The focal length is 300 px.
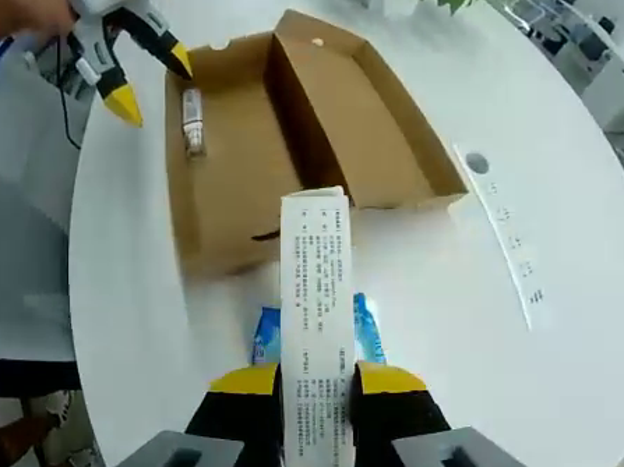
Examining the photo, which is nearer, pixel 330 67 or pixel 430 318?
pixel 430 318

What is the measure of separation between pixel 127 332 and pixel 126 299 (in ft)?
0.130

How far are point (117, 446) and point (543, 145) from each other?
0.817 meters

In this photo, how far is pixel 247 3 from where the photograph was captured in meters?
0.535

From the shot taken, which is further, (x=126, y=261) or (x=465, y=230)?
(x=465, y=230)

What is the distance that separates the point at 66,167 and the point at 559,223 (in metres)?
0.880

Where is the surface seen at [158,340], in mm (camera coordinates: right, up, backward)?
(-168, -117, -276)

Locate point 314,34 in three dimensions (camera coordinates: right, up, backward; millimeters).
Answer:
(3, 297, -365)

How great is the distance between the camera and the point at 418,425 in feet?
0.207

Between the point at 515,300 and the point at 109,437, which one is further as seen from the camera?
the point at 515,300

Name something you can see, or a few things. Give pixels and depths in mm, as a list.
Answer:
- open shoe box (286, 128): 377 mm
- white carton (317, 324): 104 mm

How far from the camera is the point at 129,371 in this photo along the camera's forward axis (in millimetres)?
259

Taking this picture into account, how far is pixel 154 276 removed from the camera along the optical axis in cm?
30.2

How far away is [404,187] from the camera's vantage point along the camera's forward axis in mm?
307

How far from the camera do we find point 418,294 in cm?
30.8

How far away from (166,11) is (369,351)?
861mm

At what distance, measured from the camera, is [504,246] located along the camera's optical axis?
1.097 ft

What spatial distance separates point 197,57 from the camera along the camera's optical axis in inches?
13.08
